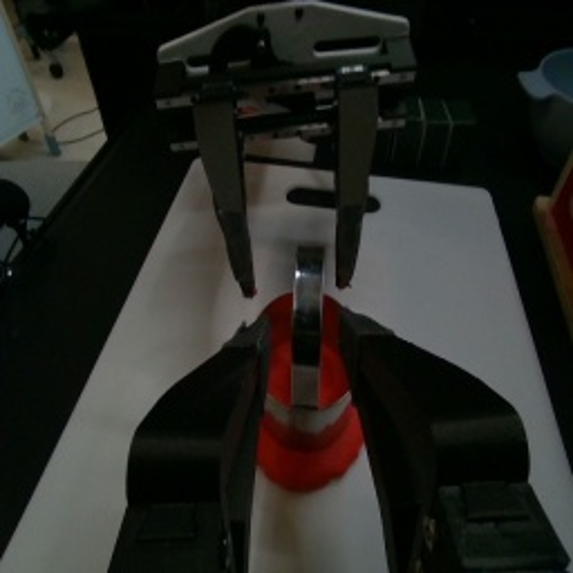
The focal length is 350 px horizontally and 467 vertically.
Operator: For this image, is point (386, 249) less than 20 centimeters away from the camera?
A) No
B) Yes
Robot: A
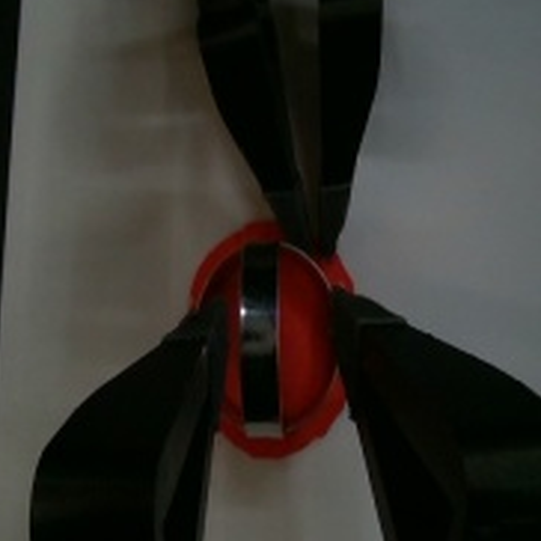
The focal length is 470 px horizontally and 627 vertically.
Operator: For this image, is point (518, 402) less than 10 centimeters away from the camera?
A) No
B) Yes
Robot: B
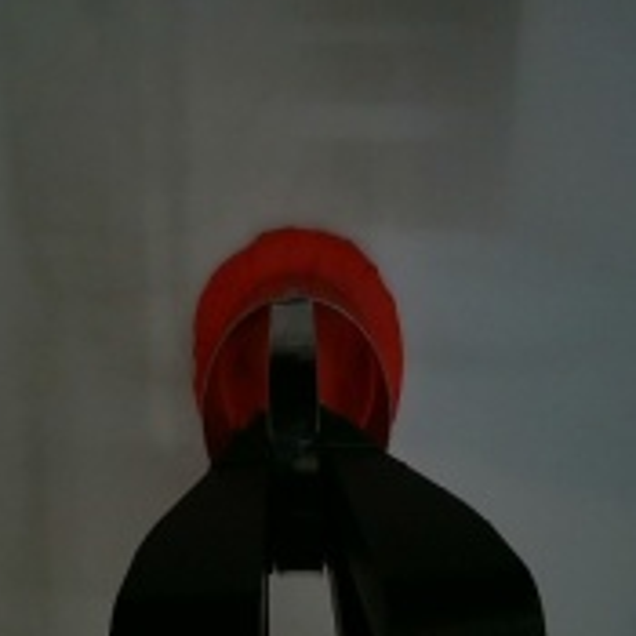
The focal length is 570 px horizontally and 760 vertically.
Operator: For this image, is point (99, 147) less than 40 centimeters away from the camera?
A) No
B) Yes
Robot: B
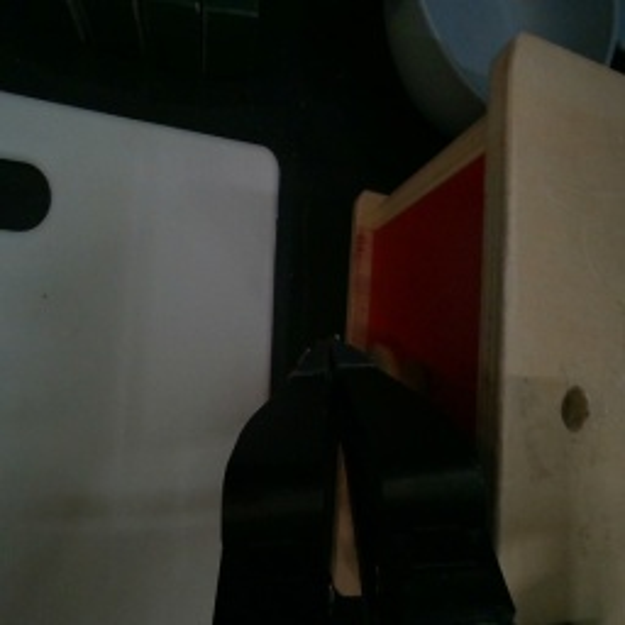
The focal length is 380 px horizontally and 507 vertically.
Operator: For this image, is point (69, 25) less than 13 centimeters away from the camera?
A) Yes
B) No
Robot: B
